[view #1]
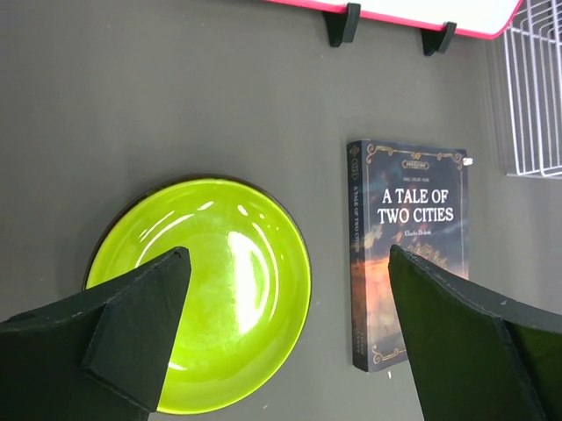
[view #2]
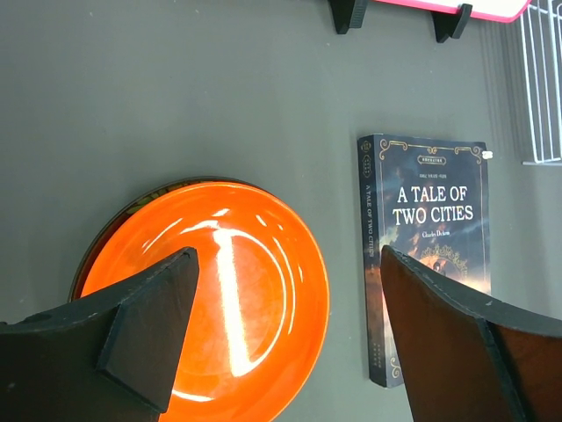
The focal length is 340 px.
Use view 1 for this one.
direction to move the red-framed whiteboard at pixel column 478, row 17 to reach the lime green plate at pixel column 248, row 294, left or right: left
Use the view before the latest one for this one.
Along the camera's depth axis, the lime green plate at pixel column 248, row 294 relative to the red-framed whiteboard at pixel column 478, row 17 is closer.
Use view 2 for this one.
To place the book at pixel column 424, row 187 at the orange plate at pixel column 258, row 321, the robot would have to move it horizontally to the left in the image.
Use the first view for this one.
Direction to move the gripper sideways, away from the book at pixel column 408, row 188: left.
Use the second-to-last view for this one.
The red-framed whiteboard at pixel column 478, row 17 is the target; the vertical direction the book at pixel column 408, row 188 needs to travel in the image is up.
